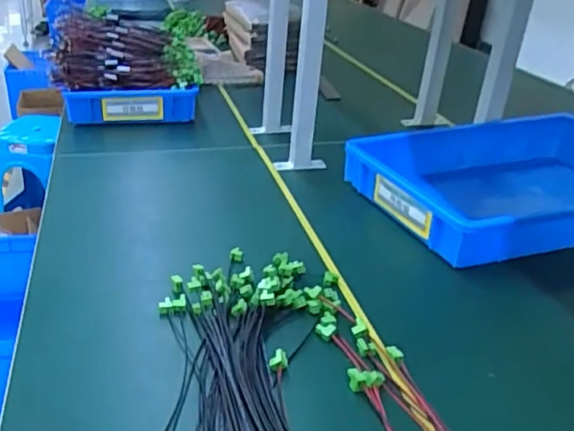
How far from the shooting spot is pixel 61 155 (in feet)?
3.203

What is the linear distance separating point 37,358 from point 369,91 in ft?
3.636

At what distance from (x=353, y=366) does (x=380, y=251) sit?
11.71 inches

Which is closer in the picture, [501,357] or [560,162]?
[501,357]

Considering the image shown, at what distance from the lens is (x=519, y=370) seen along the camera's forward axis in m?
0.640

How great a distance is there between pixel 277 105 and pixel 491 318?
0.680 meters

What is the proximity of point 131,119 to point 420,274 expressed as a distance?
66.9 centimetres

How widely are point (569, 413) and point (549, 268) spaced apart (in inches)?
10.84

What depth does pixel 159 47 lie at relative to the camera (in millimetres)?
1247

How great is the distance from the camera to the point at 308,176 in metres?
1.059

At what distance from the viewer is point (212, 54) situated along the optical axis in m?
1.560

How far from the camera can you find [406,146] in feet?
3.351

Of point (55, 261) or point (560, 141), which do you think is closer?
point (55, 261)

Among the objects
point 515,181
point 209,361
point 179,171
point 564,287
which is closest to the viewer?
point 209,361

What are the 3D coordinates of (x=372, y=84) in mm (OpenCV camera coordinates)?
(191, -315, 1497)

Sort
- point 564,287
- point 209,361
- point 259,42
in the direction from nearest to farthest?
point 209,361 → point 564,287 → point 259,42

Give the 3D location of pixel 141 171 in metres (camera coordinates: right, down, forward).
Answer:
(-0.249, -0.075, 0.963)

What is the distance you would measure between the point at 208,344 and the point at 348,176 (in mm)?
452

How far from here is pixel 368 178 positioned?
36.66 inches

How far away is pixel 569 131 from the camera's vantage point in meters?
1.118

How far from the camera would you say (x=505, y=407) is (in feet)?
2.026

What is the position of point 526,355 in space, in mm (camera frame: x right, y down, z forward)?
(232, 142, 654)

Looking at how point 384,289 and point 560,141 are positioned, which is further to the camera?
point 560,141
